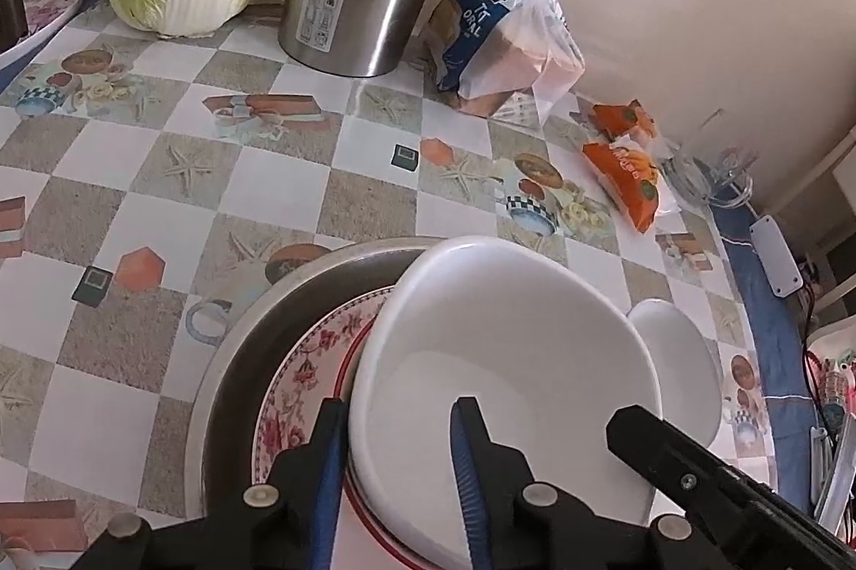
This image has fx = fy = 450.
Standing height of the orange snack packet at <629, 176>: 4.3 cm
